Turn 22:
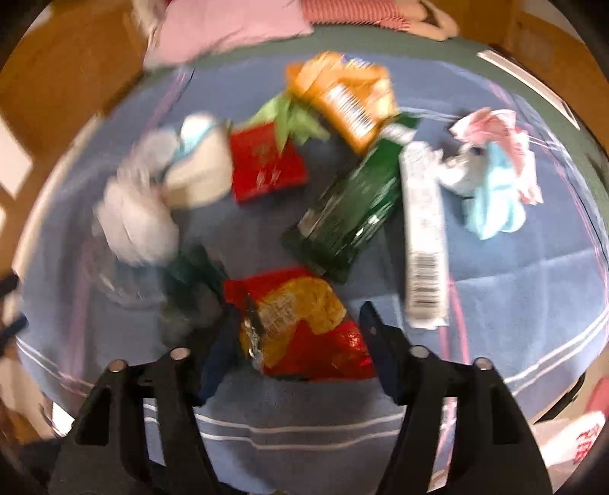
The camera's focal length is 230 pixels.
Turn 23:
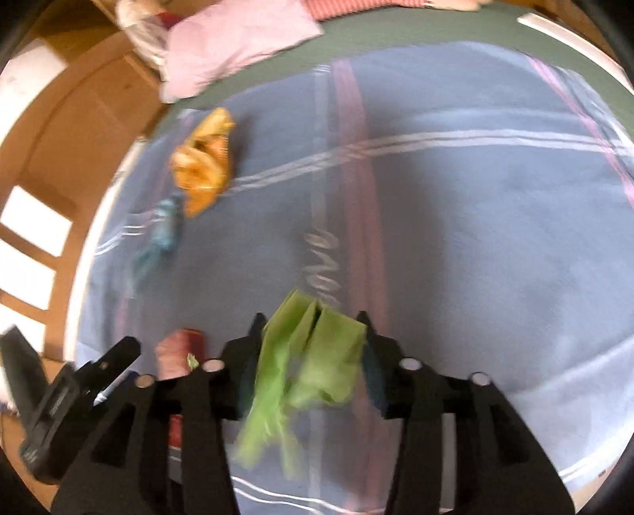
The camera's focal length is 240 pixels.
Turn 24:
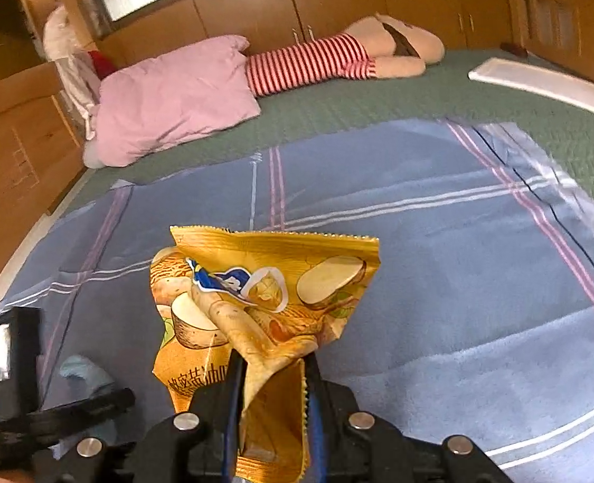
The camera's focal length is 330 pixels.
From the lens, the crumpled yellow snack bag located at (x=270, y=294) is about 4.5 inches away.
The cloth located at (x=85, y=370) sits 11.5 inches from the camera.
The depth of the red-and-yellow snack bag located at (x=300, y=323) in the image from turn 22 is 4.5 inches.
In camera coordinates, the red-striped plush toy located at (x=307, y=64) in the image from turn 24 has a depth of 36.9 inches.
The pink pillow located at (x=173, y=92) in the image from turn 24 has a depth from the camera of 32.7 inches.
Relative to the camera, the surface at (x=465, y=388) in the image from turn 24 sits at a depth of 8.3 inches.
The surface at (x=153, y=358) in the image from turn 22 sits 5.4 inches from the camera.
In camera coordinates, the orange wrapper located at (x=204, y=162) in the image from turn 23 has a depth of 10.1 inches.
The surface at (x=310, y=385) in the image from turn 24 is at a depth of 3.6 inches.
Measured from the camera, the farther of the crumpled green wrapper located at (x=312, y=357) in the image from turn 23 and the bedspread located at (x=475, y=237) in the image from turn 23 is the bedspread.
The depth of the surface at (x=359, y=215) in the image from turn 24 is 15.8 inches.
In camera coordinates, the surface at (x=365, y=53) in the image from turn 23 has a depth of 12.1 inches.
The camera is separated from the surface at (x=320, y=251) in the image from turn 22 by 5.7 inches.
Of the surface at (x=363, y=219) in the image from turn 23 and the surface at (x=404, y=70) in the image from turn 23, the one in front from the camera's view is the surface at (x=363, y=219) in the image from turn 23.
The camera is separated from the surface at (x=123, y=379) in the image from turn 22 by 2.1 inches.
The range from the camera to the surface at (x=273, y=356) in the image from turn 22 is 4.3 inches.
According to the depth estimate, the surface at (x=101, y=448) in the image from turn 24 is 2.2 inches from the camera.
